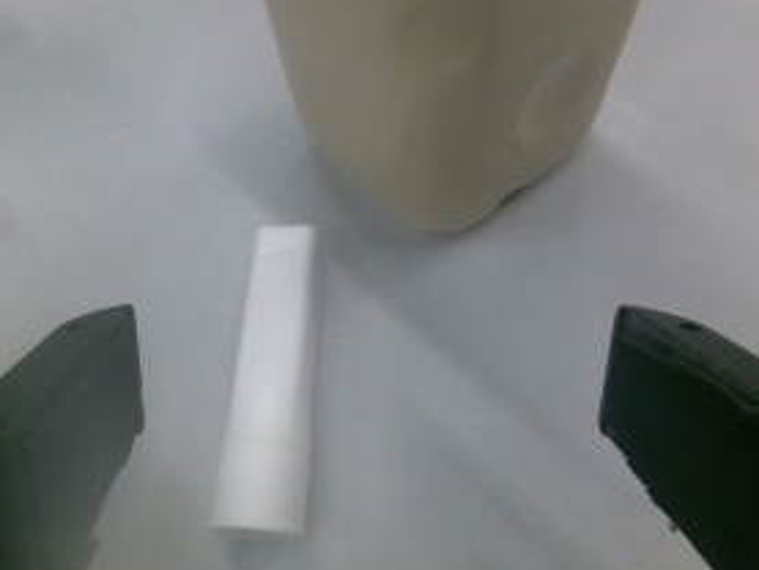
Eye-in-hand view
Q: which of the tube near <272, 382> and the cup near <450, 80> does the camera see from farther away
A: The tube
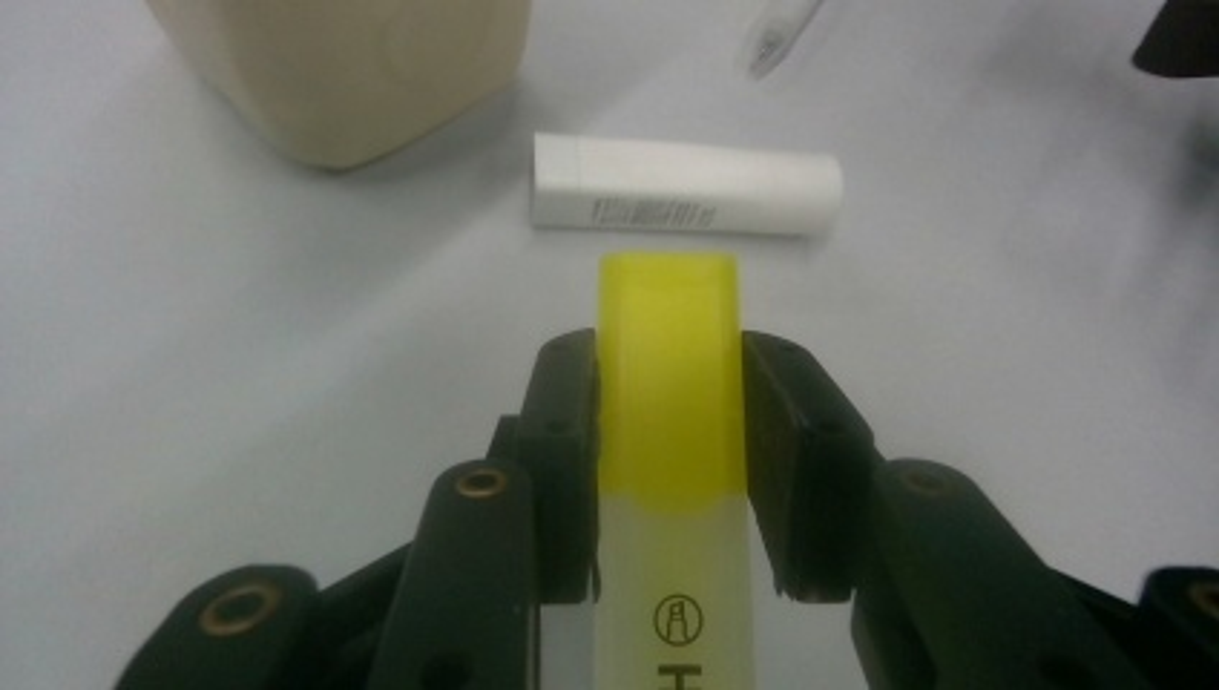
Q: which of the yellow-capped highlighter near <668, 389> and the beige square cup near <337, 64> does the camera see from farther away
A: The beige square cup
